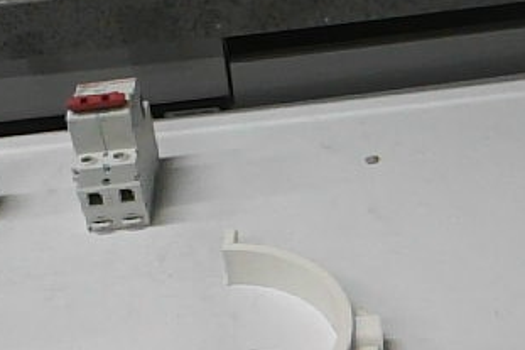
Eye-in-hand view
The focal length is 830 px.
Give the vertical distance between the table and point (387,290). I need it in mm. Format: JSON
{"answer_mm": 0}
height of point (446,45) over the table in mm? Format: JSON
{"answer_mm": 26}
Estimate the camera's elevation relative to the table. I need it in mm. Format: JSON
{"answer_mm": 246}
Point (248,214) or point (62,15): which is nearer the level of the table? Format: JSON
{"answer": "point (248,214)"}
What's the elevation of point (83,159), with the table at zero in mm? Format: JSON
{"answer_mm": 42}
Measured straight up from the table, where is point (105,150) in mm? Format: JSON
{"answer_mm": 44}
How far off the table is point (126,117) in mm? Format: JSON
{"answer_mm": 61}
